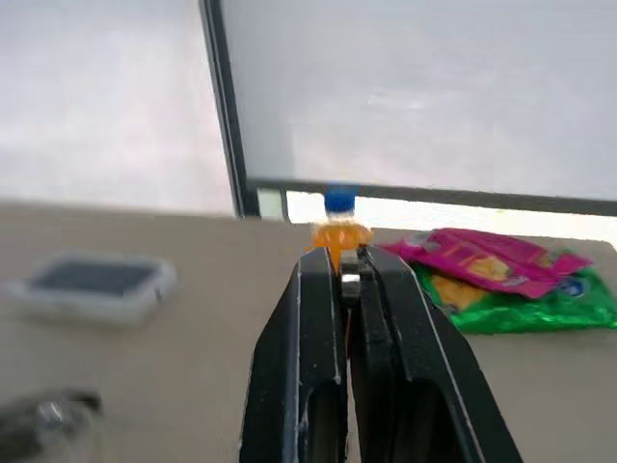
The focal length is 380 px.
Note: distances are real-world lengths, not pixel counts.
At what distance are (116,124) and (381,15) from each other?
0.635 metres

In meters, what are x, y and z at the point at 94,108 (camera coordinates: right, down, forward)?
(-0.489, -0.282, 0.874)

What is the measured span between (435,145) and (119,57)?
684mm

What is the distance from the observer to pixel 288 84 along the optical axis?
0.724 m

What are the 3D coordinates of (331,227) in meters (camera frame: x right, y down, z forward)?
(0.025, -0.002, 0.361)

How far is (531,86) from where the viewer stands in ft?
1.983

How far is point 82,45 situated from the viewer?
2.666ft

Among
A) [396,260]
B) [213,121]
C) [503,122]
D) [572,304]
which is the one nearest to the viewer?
[396,260]

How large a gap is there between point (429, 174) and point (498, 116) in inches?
5.88

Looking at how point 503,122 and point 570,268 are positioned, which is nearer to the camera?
point 570,268

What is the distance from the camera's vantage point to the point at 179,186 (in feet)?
2.975

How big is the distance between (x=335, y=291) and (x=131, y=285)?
0.444 meters

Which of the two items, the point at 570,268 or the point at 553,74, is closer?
the point at 570,268

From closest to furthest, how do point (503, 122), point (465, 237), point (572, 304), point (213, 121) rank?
point (572, 304) < point (465, 237) < point (503, 122) < point (213, 121)

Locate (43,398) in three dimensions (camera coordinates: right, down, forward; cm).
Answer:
(-24.6, 16.0, 35.1)

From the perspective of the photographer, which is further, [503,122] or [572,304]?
[503,122]

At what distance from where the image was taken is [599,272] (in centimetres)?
43.7

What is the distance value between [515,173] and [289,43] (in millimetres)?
470

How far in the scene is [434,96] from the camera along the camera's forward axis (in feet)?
2.145

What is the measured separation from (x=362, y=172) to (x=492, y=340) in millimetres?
437

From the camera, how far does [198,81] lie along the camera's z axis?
2.618 ft

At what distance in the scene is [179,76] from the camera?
2.627 feet

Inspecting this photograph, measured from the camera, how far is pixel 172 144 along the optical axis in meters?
0.871
